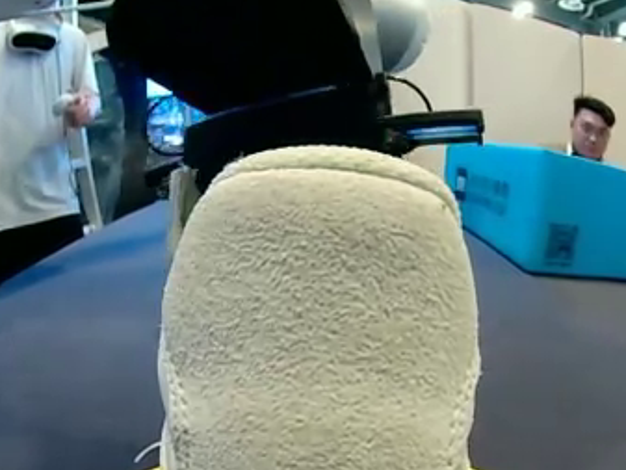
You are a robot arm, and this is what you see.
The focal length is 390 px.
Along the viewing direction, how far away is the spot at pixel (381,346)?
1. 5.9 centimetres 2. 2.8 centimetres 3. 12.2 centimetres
1
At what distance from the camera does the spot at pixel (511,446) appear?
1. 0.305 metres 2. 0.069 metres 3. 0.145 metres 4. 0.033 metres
3
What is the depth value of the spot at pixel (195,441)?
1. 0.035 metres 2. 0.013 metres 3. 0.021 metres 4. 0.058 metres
4
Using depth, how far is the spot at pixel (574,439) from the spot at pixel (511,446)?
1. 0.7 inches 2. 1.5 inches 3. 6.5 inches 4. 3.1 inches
2
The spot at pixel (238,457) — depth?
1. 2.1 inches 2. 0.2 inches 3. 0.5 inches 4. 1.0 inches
1
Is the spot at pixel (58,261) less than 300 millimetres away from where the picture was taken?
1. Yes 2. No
2
